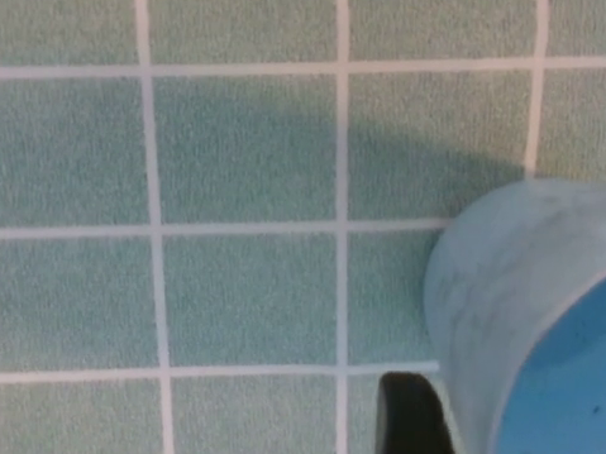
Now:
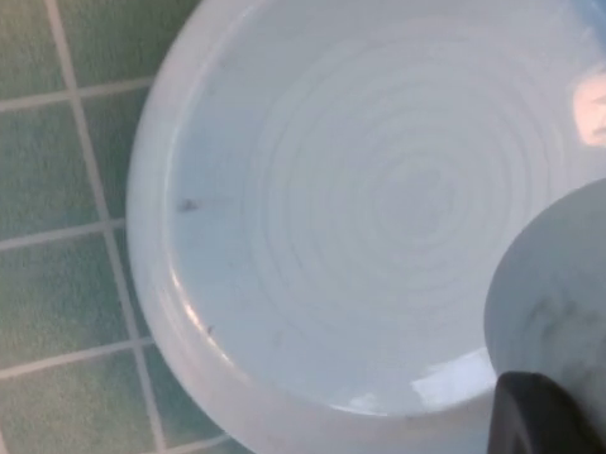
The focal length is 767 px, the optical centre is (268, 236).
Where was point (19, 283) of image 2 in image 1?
out of view
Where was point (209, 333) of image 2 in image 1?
out of view
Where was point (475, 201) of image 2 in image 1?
out of view
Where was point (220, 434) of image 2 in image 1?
out of view
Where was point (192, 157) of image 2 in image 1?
out of view
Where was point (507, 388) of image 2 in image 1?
on the gripper
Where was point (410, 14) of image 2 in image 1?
out of view
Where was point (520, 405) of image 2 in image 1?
on the gripper
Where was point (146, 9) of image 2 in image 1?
out of view
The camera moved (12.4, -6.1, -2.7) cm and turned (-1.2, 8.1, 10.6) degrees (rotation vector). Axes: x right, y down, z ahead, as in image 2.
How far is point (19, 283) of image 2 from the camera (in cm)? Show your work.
Match in image 1: out of view, so can't triangulate
Depth ≈ 22.7 cm
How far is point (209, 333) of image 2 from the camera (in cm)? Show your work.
Match in image 1: out of view, so can't triangulate
Depth ≈ 23.9 cm
